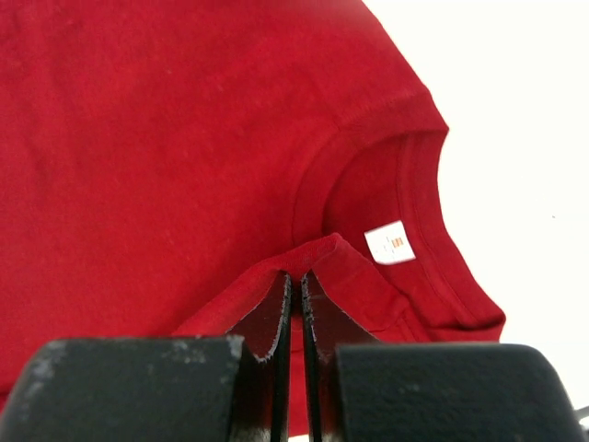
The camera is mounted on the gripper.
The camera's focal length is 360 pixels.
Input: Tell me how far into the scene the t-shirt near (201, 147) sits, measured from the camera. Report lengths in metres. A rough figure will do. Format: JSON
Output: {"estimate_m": 0.23}
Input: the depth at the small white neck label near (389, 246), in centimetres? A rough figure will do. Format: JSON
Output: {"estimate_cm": 24}
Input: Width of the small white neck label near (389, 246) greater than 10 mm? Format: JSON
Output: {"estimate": true}
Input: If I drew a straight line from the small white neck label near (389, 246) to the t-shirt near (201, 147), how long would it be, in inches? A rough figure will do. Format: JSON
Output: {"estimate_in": 5}
